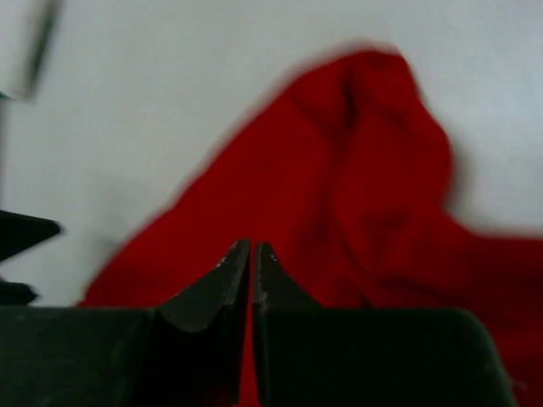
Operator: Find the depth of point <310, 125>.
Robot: Roughly 9.4 inches.
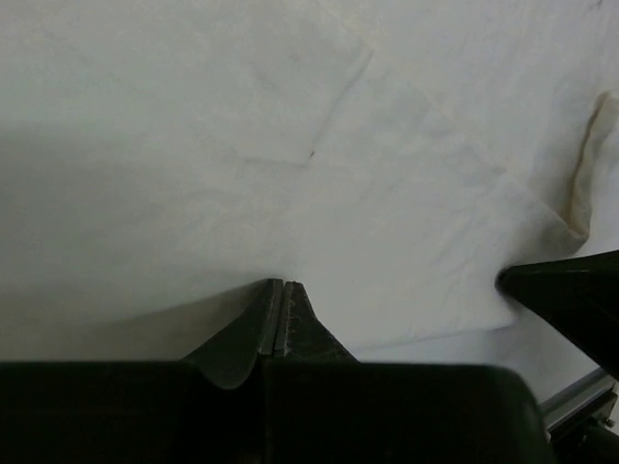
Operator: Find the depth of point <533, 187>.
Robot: Roughly 9.4 inches.
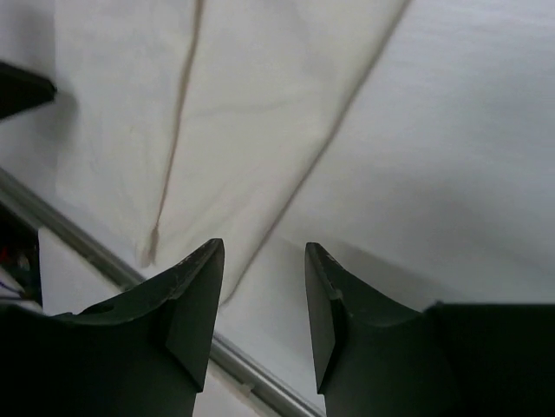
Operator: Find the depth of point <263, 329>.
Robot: Roughly 9.1 inches.
